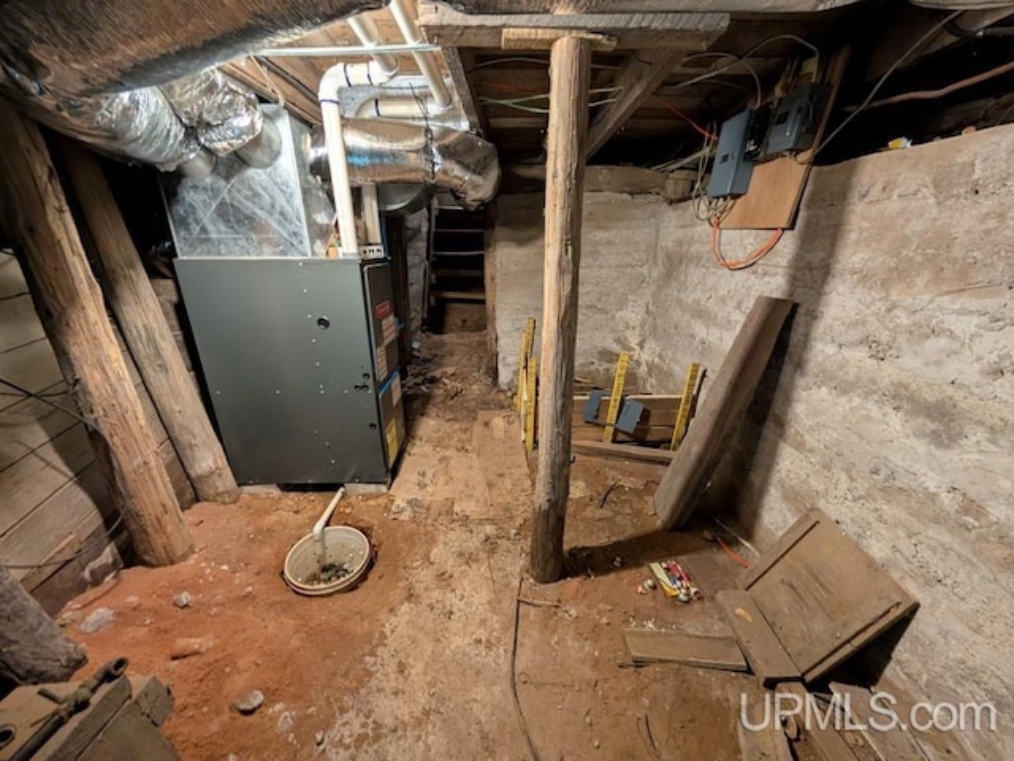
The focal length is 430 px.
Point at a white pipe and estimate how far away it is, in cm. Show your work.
Pixel: (339, 143)
Endpoints: (341, 257), (344, 64)
Size in pixels = sqrt((344 - 341)^2 + (257 - 64)^2) = 193 px
Actual size ≈ 74.1 cm
Depth = focal length * actual size / size in pixels = 430 * 74.1 / 193 = 165.1 cm
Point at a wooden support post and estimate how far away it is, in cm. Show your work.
Pixel: (560, 294)
Endpoints: (545, 579), (569, 37)
Size in pixels = sqrt((569 - 545)^2 + (579 - 37)^2) = 543 px
Actual size ≈ 162.4 cm
Depth = focal length * actual size / size in pixels = 430 * 162.4 / 543 = 128.6 cm
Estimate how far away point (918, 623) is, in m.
1.179
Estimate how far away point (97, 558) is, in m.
1.499
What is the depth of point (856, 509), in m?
1.331
